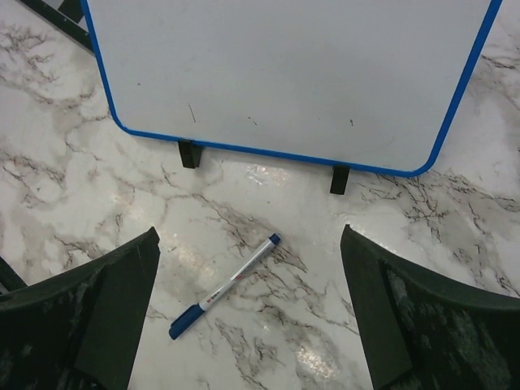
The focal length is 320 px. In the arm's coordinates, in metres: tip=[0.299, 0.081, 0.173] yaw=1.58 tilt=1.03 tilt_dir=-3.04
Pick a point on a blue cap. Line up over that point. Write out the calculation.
Blue cap: pixel (190, 316)
Where the gripper would land: (283, 242)
Offset right in the image ≈ -0.090 m
Offset up in the image ≈ -0.069 m
Image right, in the arm's axes = (cos(yaw), sin(yaw)) = (cos(1.58), sin(1.58)) = (-0.009, 1.000)
Image up, in the arm's axes = (-sin(yaw), cos(yaw)) = (-1.000, -0.009)
Move = offset right × image right + offset up × image up = -0.090 × (-0.009, 1.000) + (-0.069) × (-1.000, -0.009) = (0.070, -0.089) m
New position = tip + move = (0.299, 0.081) + (0.070, -0.089) = (0.369, -0.008) m
Length of the move = √(0.070² + (-0.089)²) = 0.113 m
Already lined up (within 0.02 m)? 0.113 ≥ 0.02, so no
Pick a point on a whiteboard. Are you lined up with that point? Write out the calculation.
Whiteboard: pixel (354, 83)
Where the gripper would land: (283, 242)
Offset right in the image ≈ 0.064 m
Offset up in the image ≈ 0.116 m
Image right, in the arm's axes = (cos(yaw), sin(yaw)) = (cos(1.58), sin(1.58)) = (-0.009, 1.000)
Image up, in the arm's axes = (-sin(yaw), cos(yaw)) = (-1.000, -0.009)
Move = offset right × image right + offset up × image up = 0.064 × (-0.009, 1.000) + 0.116 × (-1.000, -0.009) = (-0.117, 0.063) m
New position = tip + move = (0.299, 0.081) + (-0.117, 0.063) = (0.182, 0.144) m
Length of the move = √((-0.117)² + 0.063²) = 0.133 m
Lined up (within 0.02 m)? 0.133 ≥ 0.02, so no
